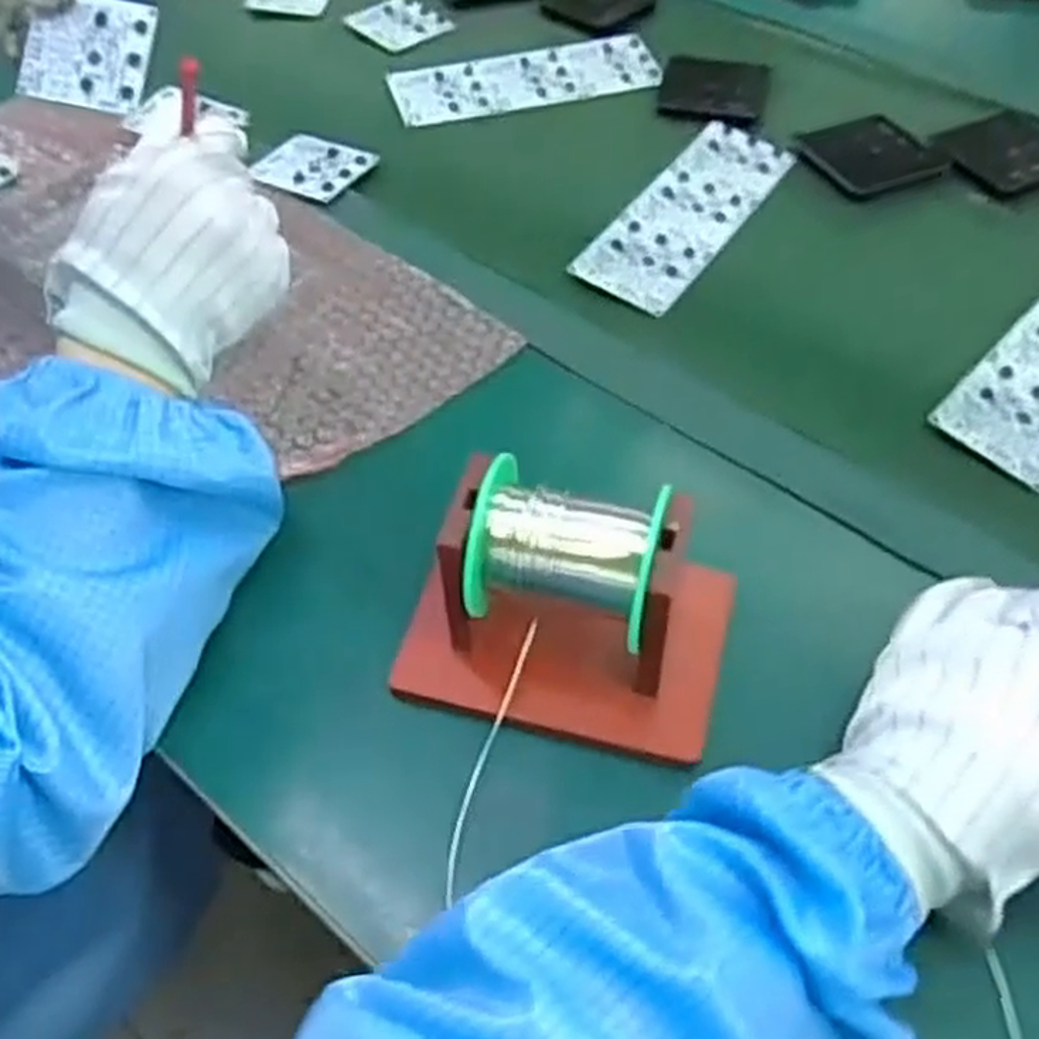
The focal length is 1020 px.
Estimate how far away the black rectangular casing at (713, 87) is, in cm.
79.6
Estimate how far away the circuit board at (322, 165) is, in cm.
72.3
